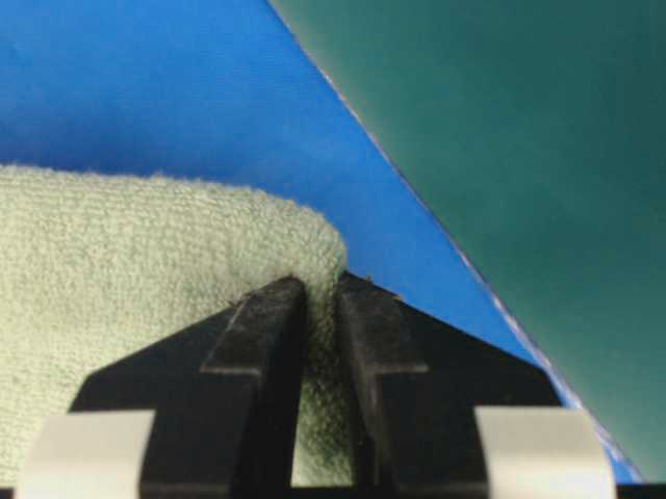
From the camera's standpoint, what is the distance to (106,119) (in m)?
0.257

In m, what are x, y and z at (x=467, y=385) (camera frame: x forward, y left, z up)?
(0.085, -0.017, -0.016)

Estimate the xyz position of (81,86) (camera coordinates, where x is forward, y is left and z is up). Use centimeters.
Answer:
(25.8, 9.4, 6.6)

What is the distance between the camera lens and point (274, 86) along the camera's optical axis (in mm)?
275

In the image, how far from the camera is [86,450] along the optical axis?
7.7 cm

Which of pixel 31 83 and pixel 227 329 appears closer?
pixel 227 329

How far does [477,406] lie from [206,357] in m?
0.038

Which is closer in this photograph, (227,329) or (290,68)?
(227,329)

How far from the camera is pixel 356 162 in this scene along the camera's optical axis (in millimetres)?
276

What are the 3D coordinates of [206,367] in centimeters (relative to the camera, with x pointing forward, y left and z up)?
(9.1, 1.6, -1.5)

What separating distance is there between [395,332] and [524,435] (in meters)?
0.033

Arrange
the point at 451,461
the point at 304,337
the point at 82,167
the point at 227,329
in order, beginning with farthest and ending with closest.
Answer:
the point at 82,167 > the point at 304,337 > the point at 227,329 > the point at 451,461

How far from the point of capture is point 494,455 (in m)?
0.077

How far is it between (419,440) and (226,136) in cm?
20.8

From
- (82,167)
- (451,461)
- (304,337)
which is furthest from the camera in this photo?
(82,167)

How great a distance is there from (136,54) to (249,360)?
0.674 feet

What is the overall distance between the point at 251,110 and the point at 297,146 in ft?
0.076

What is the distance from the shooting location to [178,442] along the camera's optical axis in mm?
77

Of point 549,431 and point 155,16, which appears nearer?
point 549,431

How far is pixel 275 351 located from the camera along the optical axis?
10.3 centimetres

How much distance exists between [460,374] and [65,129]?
0.694 ft

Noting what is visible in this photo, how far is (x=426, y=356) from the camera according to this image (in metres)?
0.095

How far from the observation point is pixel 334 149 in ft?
0.903
